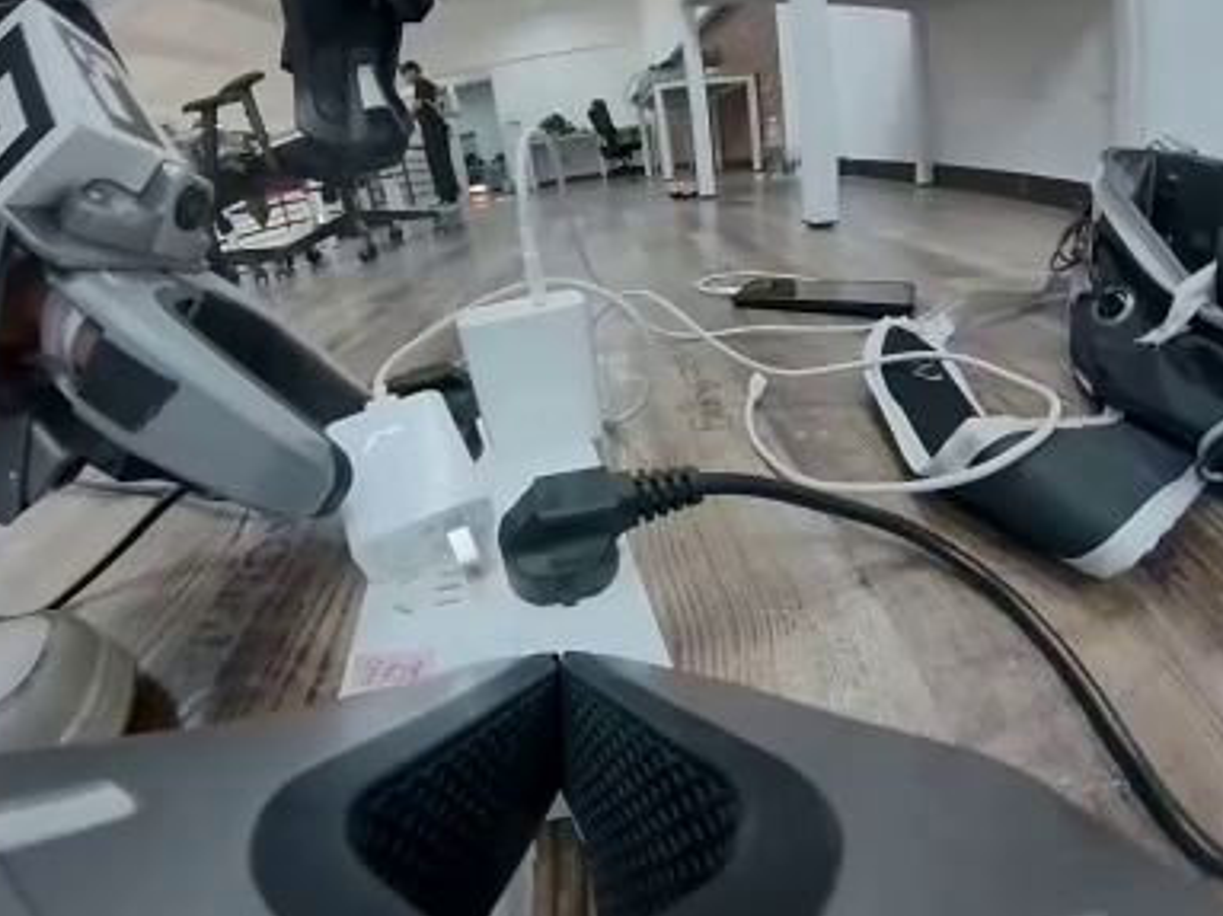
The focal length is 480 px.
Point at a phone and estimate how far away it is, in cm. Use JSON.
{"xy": [767, 292], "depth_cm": 43.9}
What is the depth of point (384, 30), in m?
1.307
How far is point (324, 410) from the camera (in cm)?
18.4
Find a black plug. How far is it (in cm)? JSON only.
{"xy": [560, 534], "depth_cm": 12.8}
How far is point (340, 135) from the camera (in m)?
1.353
